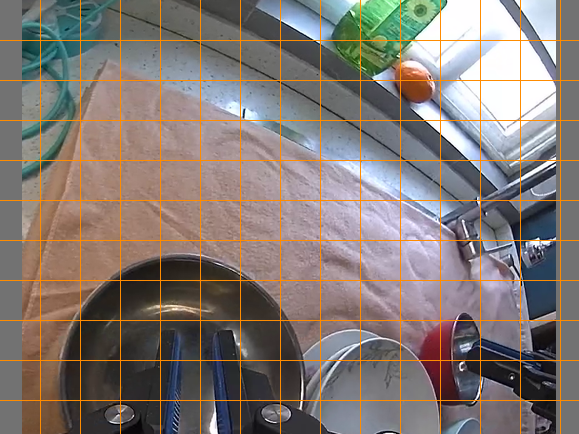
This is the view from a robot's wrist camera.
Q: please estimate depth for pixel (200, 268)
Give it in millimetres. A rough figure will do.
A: 211 mm
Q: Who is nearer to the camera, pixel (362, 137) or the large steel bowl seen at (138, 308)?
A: the large steel bowl seen at (138, 308)
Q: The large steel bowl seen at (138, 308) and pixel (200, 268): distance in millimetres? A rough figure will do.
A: 43 mm
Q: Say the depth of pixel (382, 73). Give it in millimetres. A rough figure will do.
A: 598 mm
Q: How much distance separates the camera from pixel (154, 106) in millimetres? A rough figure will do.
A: 332 mm
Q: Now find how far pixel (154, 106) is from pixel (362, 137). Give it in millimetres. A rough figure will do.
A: 392 mm
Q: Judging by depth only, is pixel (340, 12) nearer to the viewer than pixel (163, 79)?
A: no
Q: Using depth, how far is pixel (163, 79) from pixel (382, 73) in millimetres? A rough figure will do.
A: 373 mm
